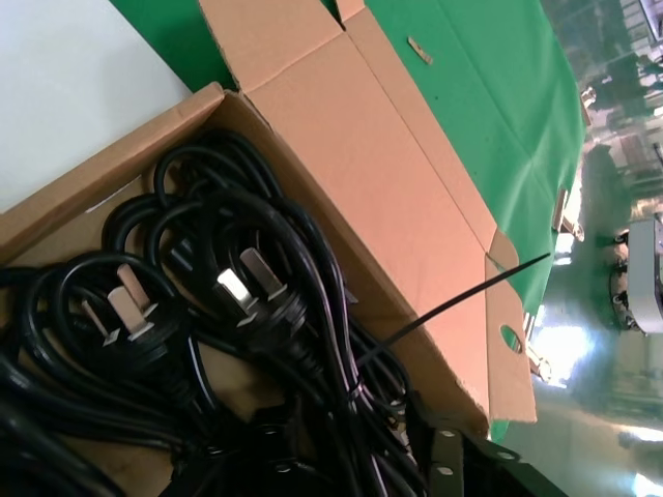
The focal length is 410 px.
(1) Please determine how far apart the spot at 626,435 and the spot at 597,207 are. Answer in centimetres. No need to be exact.
Solution: About 159 centimetres.
(2) Please tell me the depth of the spot at 397,68 as seen from the camera. Answer in centimetres. No need to be exact.
Solution: About 34 centimetres.
(3) What distance separates the spot at 519,195 from the spot at 131,74? Answer in centimetres. No need to be exact.
Solution: About 41 centimetres.
(4) Which one's further back, the spot at 131,74 or the spot at 224,284?
Solution: The spot at 131,74.
(5) How far away does the spot at 519,195 sit from the point where this was shot? Answer in centimetres. No need to be exact.
Solution: About 46 centimetres.
